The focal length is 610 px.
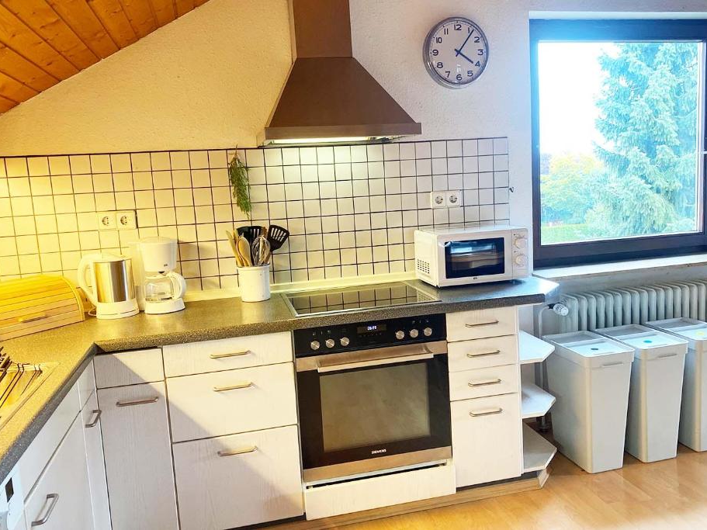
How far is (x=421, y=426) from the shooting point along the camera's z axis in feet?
8.04

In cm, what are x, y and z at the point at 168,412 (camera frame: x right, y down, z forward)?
(-67, 53, 223)

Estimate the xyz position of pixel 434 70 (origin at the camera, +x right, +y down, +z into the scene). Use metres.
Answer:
(0.38, -0.90, 2.82)

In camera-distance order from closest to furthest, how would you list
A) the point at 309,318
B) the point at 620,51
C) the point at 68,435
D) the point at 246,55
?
1. the point at 68,435
2. the point at 309,318
3. the point at 246,55
4. the point at 620,51

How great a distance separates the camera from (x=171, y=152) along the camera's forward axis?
2651mm

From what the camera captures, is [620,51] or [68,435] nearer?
[68,435]

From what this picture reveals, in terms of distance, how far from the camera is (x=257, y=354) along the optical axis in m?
2.27

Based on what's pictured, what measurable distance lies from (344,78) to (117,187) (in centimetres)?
107

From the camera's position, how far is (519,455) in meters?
2.56

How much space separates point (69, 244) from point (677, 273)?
3065 millimetres

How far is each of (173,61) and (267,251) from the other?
2.93 ft

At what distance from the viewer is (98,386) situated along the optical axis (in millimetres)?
2156

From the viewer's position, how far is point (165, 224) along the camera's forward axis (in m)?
2.69

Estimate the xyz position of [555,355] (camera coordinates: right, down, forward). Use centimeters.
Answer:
(95, 42, 284)

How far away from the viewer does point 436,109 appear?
288 cm

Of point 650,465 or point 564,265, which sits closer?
point 650,465

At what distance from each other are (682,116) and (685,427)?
1.67 m

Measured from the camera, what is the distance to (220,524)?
2.32 meters

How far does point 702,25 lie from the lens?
3237 mm

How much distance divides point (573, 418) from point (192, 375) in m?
1.69

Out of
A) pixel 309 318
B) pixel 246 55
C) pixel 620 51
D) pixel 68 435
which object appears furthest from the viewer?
pixel 620 51

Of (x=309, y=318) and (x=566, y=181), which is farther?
(x=566, y=181)

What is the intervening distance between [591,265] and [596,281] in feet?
0.30
